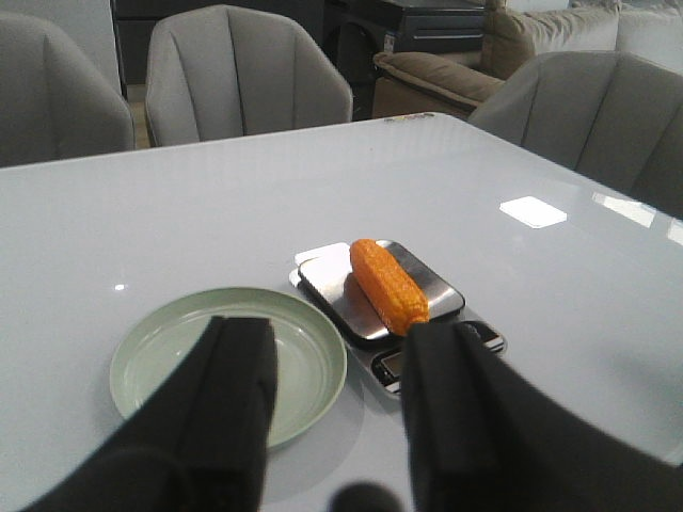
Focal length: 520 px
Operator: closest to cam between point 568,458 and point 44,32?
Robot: point 568,458
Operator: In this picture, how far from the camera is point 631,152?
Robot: around 113.2 cm
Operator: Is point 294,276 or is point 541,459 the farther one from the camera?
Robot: point 294,276
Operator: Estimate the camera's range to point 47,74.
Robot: around 98.5 cm
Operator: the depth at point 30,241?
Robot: around 62.6 cm
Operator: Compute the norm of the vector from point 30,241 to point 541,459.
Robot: around 68.5 cm
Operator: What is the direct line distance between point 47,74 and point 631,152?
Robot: around 118.6 cm
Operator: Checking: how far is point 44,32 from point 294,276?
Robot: around 78.0 cm
